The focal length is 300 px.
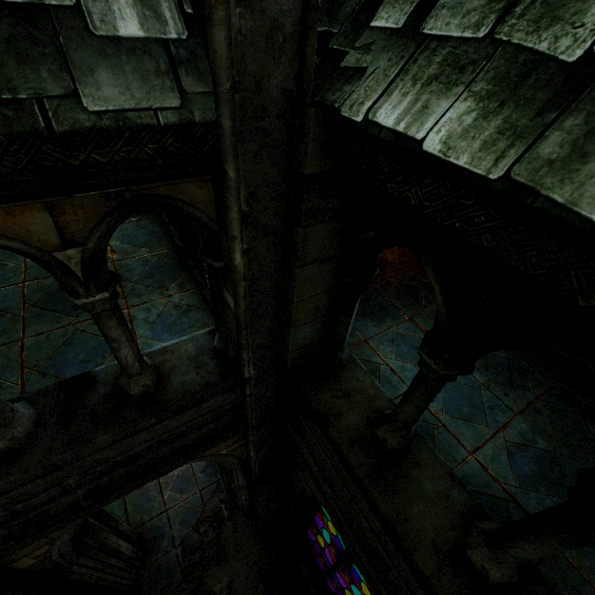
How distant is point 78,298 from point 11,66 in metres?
1.25

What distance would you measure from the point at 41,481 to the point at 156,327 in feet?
7.46

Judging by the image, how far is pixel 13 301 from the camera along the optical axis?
15.8 ft

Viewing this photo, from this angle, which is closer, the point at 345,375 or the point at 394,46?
the point at 394,46

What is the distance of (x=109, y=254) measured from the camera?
5866 mm

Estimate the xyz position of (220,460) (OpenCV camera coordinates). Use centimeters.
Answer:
(-120, 253, 470)

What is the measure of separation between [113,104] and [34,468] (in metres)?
2.72

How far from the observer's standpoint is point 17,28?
114 centimetres

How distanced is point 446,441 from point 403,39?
3899 millimetres

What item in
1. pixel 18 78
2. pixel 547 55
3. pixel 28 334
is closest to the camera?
pixel 547 55

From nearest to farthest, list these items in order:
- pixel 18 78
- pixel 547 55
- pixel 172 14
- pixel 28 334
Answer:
pixel 547 55
pixel 18 78
pixel 172 14
pixel 28 334

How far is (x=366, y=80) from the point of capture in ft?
4.71

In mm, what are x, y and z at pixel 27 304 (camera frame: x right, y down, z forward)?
(-4258, 117, 4789)

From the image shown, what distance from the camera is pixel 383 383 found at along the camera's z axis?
13.6 ft

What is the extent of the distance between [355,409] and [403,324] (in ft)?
8.09

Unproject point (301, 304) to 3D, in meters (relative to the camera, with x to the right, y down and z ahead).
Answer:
(0.03, 0.06, 2.47)

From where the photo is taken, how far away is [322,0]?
1.74 metres

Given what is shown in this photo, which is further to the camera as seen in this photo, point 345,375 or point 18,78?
point 345,375

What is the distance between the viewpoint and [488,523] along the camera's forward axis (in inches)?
87.6

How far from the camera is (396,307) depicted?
529 centimetres

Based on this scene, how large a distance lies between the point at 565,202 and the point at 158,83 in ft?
5.26

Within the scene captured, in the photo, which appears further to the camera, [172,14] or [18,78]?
[172,14]

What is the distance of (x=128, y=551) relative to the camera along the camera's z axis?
226 inches
